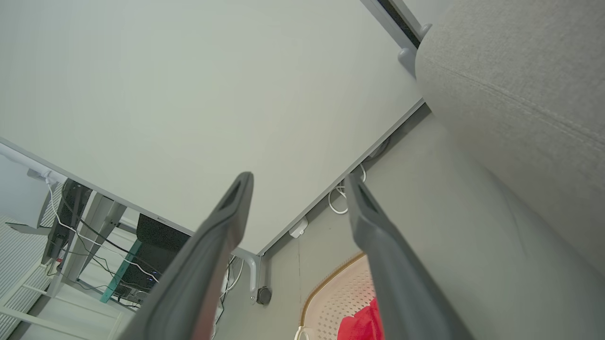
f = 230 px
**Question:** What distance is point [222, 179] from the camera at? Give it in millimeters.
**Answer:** 802 mm

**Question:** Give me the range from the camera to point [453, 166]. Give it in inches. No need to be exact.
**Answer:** 23 in

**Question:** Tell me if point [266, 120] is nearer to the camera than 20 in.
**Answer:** No

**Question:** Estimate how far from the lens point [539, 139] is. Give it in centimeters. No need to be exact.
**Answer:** 19 cm

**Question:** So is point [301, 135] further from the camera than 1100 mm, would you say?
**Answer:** No

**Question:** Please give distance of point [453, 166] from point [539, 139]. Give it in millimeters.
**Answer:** 451 mm

